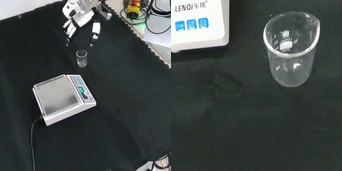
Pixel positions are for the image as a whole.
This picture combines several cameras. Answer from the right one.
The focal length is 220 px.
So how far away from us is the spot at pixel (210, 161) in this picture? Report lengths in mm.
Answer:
Maybe 240 mm.
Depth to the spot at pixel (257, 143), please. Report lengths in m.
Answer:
Somewhere near 0.242 m.
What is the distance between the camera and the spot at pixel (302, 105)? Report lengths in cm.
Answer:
I'd say 25.4 cm.
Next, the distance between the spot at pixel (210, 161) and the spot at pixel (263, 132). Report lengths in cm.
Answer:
Close to 6.6 cm.
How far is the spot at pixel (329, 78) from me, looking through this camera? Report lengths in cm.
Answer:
The depth is 26.5 cm.
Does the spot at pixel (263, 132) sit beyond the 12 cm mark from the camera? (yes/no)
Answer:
yes
